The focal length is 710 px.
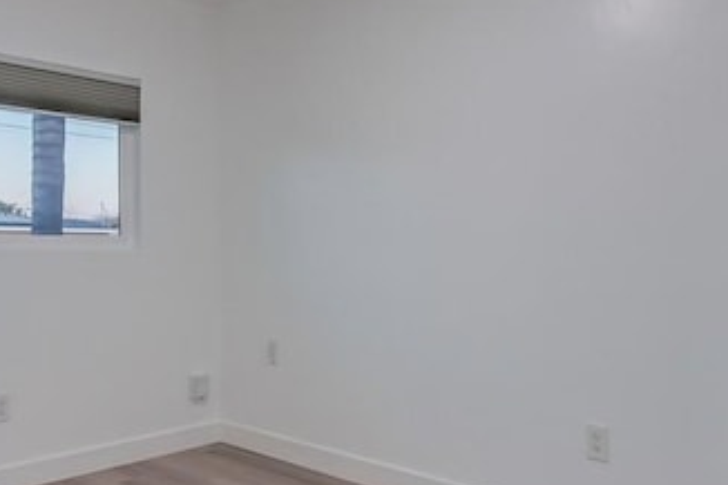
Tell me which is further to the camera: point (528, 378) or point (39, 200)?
point (39, 200)

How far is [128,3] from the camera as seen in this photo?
3469 millimetres

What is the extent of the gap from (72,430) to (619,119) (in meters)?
2.65

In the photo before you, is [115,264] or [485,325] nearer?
[485,325]

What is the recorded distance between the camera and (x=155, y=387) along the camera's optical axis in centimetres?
355

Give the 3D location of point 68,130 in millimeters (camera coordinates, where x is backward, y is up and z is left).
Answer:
(-3347, 547, 1452)

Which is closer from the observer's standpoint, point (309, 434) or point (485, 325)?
point (485, 325)

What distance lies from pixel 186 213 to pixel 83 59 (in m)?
0.94

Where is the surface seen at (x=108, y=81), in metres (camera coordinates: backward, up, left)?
(-3.40, 0.79, 1.26)

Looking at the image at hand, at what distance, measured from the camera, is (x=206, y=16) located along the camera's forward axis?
387cm

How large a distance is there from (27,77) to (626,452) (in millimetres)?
2854

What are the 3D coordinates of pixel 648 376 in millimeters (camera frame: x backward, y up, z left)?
(-2436, -442, -915)

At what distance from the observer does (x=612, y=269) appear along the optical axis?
8.25ft

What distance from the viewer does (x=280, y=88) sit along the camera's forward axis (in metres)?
3.62

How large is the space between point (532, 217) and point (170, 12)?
7.23 feet

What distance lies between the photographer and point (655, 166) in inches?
95.9

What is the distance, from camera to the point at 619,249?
250 centimetres

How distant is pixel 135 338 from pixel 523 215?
6.50 ft

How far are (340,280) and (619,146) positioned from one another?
53.0 inches

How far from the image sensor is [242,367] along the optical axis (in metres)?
3.77

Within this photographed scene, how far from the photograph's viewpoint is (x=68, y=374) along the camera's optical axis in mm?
3164
